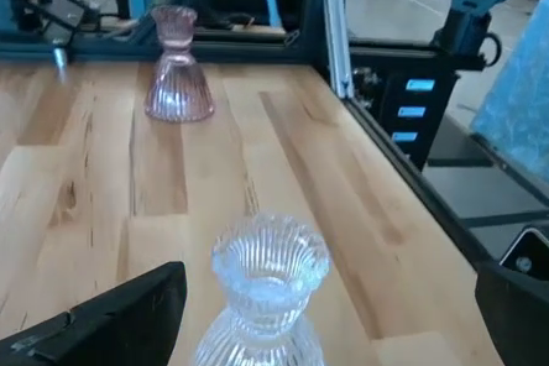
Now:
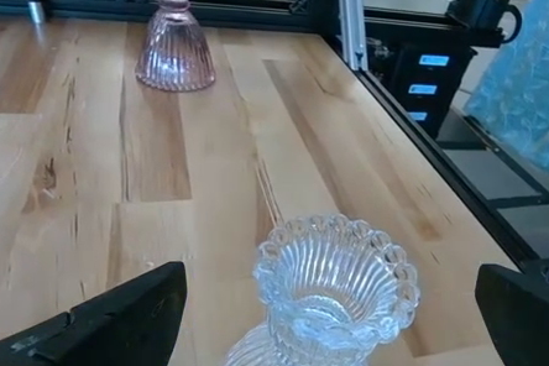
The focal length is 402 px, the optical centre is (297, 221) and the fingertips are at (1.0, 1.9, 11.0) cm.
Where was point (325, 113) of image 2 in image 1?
[311, 137]
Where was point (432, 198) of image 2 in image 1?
[401, 210]
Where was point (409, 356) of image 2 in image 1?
[366, 340]
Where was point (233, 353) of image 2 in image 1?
[204, 337]
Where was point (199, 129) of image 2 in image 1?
[198, 154]
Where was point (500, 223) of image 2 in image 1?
[461, 230]
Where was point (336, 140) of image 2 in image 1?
[320, 161]
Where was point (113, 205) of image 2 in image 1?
[122, 220]
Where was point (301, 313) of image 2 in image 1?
[252, 285]
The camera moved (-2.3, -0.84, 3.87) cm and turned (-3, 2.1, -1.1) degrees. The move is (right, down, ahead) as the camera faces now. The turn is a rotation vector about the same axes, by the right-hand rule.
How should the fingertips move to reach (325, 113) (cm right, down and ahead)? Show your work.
Same point in image 1: (311, 137)
Lens distortion: small
With the camera's turn undone = (311, 137) rotated by (3, -2.1, 1.1) degrees = (298, 115)
Shift in x = 298 - 325 = -27 px
Pixels from centre = 298 - 297 = 1 px
Depth = (focal length * move right - pixels from centre * move ahead) / shift = (402 * (-2.3) - 1 * 3.87) / (-27) = (-924.6 - 3.87) / (-27) = -928.47 / (-27) = 34.4 cm
Right of the camera = (x - centre x) * depth / focal length = (325 - 297) * 34.4 / 402 = 2.4 cm
Down from the camera = (y - centre y) * depth / focal length = (113 - 221) * 34.4 / 402 = -9.2 cm
Offset = (right, down, depth) - fingertips = (2.4, -9.2, 34.4) - (1.0, 1.9, 11.0) = (1.4, -11.1, 23.4) cm
Between the fingers? no
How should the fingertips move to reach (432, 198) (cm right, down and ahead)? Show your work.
Same point in image 1: (401, 210)
Lens distortion: small
With the camera's turn undone = (401, 210) rotated by (3, -2.1, 1.1) degrees = (386, 191)
Shift in x = 386 - 432 = -46 px
Pixels from centre = 386 - 297 = 89 px
Depth = (focal length * move right - pixels from centre * move ahead) / shift = (402 * (-2.3) - 89 * 3.87) / (-46) = (-924.6 - 344.43) / (-46) = -1269.03 / (-46) = 27.6 cm
Right of the camera = (x - centre x) * depth / focal length = (432 - 297) * 27.6 / 402 = 9.3 cm
Down from the camera = (y - centre y) * depth / focal length = (198 - 221) * 27.6 / 402 = -1.6 cm
Offset = (right, down, depth) - fingertips = (9.3, -1.6, 27.6) - (1.0, 1.9, 11.0) = (8.3, -3.5, 16.6) cm
Between the fingers? no
